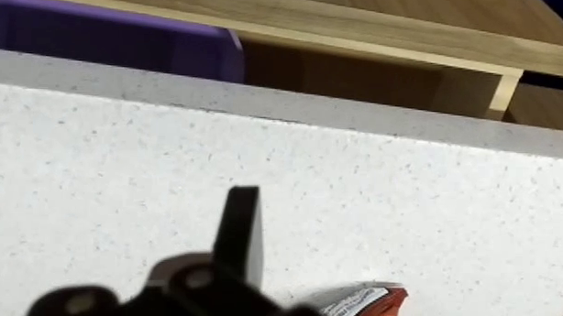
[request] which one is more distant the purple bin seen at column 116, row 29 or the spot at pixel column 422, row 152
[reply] The purple bin seen at column 116, row 29
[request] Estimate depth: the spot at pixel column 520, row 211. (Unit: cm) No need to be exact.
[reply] 42 centimeters
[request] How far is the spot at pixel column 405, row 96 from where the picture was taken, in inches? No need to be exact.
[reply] 20 inches
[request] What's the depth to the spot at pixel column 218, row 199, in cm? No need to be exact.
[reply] 39 centimeters
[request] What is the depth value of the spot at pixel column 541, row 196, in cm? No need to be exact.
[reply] 41 centimeters
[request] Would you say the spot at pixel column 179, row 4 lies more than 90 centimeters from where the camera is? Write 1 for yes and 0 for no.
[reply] 0
